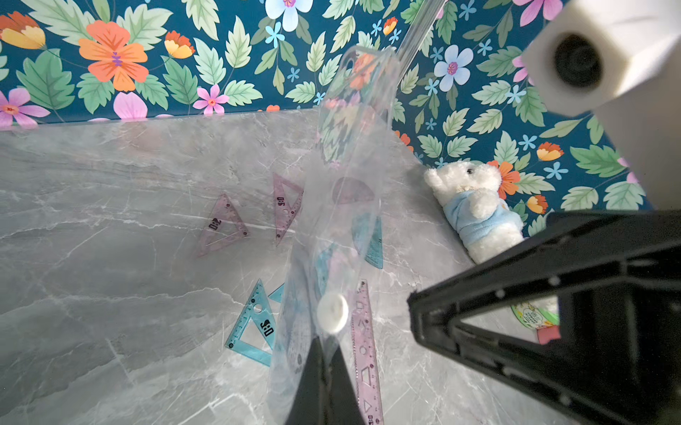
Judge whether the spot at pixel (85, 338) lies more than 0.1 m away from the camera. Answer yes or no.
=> yes
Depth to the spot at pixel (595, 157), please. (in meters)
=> I'd say 0.432 m.
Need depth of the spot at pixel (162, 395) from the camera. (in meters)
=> 0.217 m from the camera.
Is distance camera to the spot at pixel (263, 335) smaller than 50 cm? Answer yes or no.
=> yes
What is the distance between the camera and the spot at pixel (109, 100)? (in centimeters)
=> Looks like 35.5 cm.
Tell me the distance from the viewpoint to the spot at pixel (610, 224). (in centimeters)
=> 6.4 cm, roughly.
